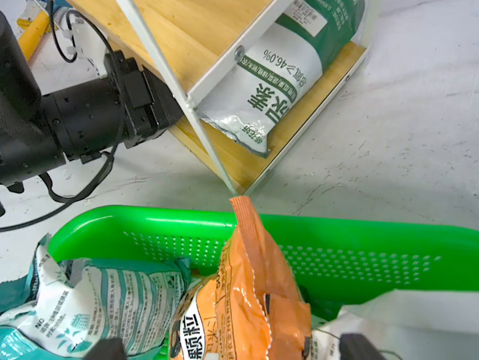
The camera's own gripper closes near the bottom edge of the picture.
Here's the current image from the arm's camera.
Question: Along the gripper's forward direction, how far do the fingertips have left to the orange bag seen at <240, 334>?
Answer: 2.2 in

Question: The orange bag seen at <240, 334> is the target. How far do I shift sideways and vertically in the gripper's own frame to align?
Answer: 0.3 in to the right, 2.6 in down

